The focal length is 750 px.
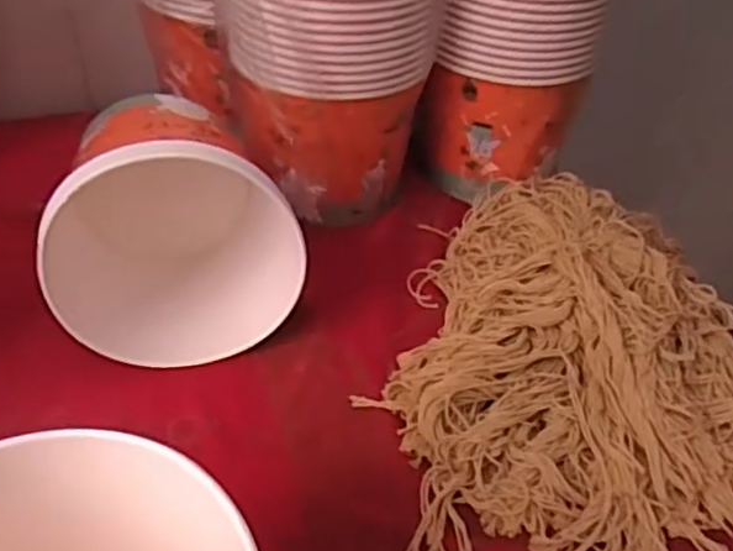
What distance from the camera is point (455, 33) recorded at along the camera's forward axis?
0.638m

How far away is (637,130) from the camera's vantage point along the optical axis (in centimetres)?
207.3

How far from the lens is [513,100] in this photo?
0.673 m

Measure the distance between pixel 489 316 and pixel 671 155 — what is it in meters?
1.654

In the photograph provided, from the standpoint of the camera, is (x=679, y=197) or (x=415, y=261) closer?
(x=415, y=261)

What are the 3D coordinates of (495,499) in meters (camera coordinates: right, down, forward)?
(0.080, 0.139, 0.453)

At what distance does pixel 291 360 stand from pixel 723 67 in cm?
165.5

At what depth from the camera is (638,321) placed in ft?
1.652

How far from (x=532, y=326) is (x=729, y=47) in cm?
163.1

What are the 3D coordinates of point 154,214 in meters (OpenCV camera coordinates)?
(-0.164, -0.046, 0.606)

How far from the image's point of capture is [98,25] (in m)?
0.842

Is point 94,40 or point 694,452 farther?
point 94,40

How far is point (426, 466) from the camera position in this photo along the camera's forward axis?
19.04 inches

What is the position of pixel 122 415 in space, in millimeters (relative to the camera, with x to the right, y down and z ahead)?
(-163, 95, 508)

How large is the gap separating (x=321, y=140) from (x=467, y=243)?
5.73 inches

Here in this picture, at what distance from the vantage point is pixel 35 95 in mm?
829

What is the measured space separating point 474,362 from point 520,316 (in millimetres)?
51

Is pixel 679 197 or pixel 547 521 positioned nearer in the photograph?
pixel 547 521

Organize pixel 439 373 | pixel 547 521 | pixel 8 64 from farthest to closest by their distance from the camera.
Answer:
pixel 8 64, pixel 439 373, pixel 547 521

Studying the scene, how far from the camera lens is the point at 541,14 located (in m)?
0.627

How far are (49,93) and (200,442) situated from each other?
1.679 ft

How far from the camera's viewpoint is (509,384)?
506 millimetres

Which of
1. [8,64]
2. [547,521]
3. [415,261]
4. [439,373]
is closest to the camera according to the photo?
[547,521]
